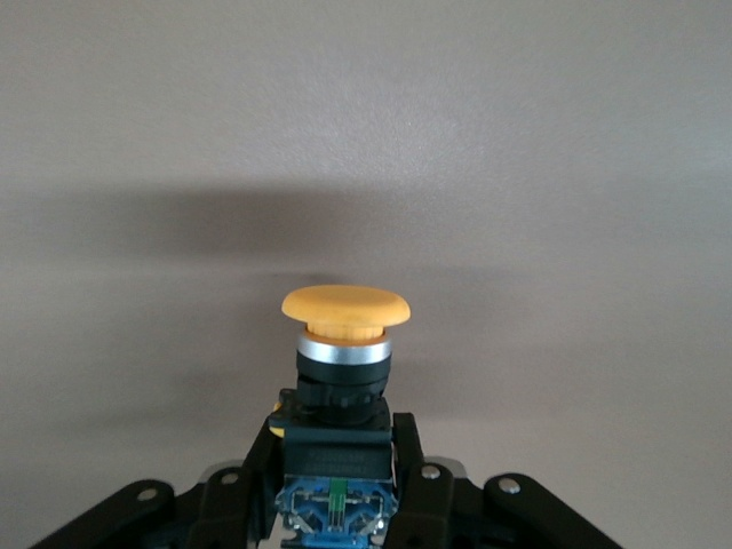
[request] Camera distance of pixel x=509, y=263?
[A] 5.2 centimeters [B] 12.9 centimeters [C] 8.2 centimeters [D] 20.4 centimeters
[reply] [D]
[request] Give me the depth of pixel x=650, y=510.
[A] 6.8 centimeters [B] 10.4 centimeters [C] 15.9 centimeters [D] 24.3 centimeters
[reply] [D]
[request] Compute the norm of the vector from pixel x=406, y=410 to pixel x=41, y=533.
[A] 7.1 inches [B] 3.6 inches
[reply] [A]
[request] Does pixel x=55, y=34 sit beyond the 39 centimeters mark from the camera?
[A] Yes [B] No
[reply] [B]
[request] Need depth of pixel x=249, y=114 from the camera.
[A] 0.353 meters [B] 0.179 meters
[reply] [B]
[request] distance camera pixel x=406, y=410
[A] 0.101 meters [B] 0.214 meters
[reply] [B]
